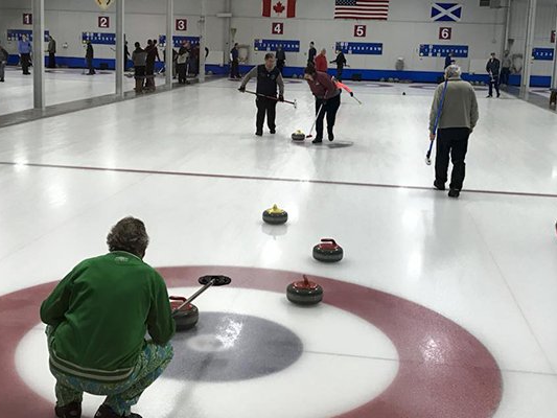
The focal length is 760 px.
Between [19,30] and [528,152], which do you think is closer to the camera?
[528,152]

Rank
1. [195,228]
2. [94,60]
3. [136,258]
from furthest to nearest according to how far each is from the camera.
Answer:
[94,60], [195,228], [136,258]

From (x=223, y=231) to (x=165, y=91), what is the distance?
20.2 meters

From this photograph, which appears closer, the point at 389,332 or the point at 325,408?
the point at 325,408

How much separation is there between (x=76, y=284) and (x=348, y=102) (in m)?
22.0

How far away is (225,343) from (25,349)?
1.16 m

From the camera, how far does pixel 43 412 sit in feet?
11.9

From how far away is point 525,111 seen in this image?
75.8 ft

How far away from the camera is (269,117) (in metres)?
15.4

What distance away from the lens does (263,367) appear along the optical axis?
4265 millimetres

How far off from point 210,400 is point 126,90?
78.6 ft

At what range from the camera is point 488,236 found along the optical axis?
7.64 meters

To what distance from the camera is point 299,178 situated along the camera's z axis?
1057 cm

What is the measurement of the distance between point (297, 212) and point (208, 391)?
183 inches

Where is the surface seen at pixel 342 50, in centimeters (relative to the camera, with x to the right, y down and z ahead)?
(333, -828, 3972)

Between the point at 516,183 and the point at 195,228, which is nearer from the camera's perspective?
the point at 195,228

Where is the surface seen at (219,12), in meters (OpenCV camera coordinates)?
(-3.13, -10.55, 40.59)

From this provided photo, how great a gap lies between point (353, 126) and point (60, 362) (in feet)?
47.8

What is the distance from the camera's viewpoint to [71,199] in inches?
338

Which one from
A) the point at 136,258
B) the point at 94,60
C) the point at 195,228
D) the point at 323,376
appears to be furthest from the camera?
the point at 94,60

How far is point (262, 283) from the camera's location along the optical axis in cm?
585

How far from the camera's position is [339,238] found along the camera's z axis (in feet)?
24.2

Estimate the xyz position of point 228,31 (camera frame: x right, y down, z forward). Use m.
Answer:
(-2.70, -9.53, 40.82)
